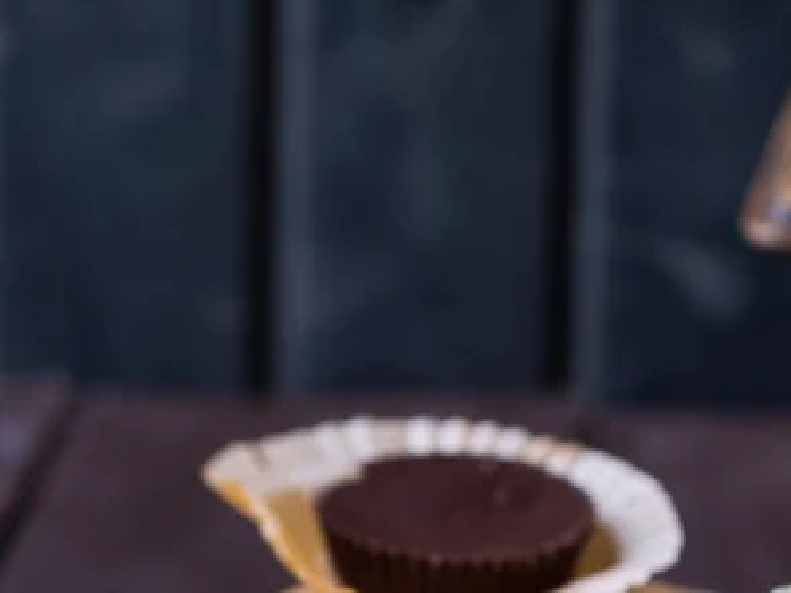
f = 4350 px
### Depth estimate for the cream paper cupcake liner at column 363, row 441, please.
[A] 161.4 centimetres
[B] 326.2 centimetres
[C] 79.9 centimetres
[C]

